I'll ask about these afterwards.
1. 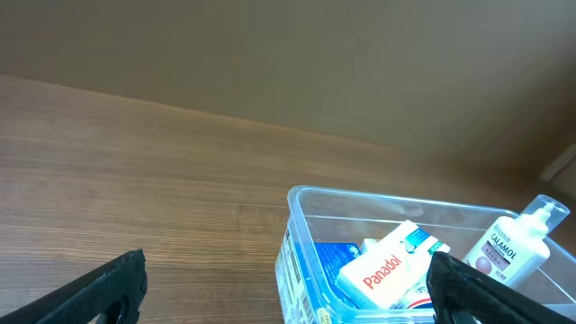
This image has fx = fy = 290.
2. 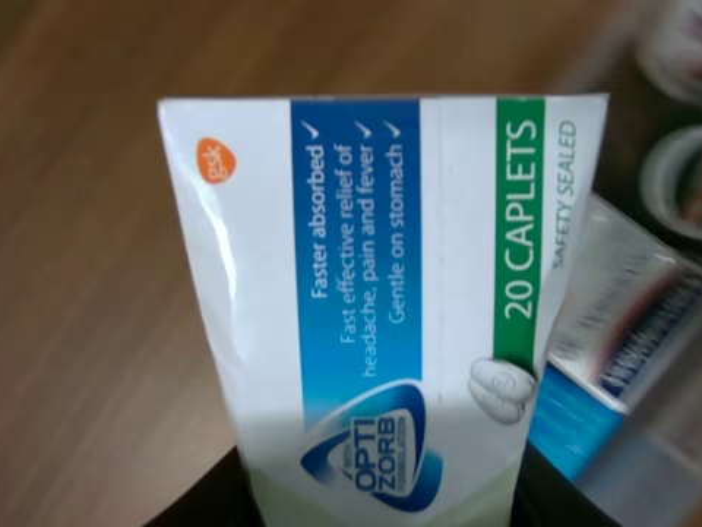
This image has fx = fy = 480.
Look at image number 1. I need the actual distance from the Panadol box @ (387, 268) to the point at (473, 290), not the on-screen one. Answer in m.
0.199
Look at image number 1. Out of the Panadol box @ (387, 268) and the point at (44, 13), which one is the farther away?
point at (44, 13)
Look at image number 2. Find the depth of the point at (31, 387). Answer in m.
0.380
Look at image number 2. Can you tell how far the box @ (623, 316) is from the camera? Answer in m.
0.221
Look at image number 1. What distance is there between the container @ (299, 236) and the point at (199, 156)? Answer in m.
0.286
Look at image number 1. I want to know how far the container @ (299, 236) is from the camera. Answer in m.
0.225
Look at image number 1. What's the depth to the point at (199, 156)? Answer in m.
0.460
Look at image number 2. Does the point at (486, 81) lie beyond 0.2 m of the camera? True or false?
true
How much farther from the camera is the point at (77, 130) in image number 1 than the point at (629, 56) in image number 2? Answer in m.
0.167
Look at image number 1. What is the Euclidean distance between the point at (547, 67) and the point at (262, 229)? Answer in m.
0.718
